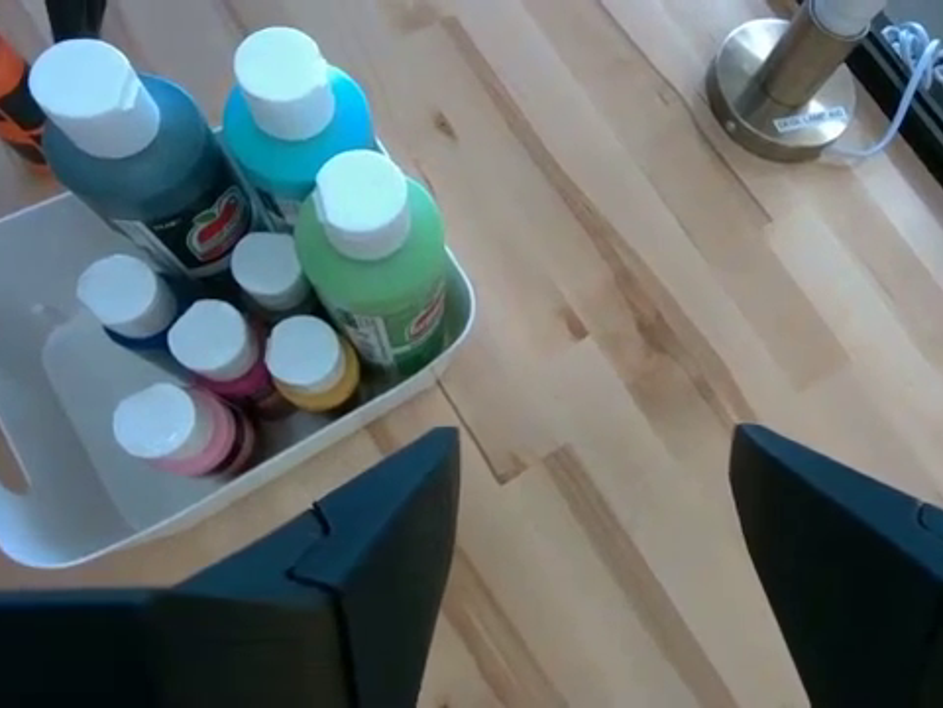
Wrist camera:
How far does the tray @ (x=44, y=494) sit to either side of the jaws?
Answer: left by 21.8 centimetres
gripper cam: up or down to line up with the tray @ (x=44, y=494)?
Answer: down
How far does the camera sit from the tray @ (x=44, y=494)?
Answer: 25.8 centimetres
